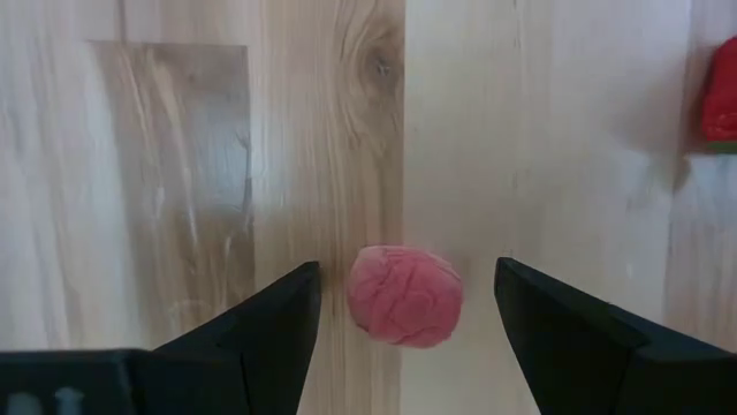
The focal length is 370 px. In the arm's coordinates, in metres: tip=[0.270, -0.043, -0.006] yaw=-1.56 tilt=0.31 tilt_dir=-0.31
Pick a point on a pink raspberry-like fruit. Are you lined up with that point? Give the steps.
Pink raspberry-like fruit: pixel (404, 297)
Spot straight below the gripper: (406, 276)
Offset right in the image ≈ -0.003 m
Offset up in the image ≈ -0.002 m
Image right, in the arm's axes = (cos(yaw), sin(yaw)) = (cos(-1.56), sin(-1.56)) = (0.011, -1.000)
Image up, in the arm's axes = (-sin(yaw), cos(yaw)) = (1.000, 0.011)
Move = offset right * image right + offset up * image up = -0.003 * (0.011, -1.000) + (-0.002) * (1.000, 0.011) = (-0.002, 0.003) m
Target = tip + move = (0.270, -0.043) + (-0.002, 0.003) = (0.268, -0.040) m
Length of the move = sqrt((-0.002)^2 + 0.003^2) = 0.004 m
Lined up (within 0.02 m)? 0.004 < 0.02, so yes
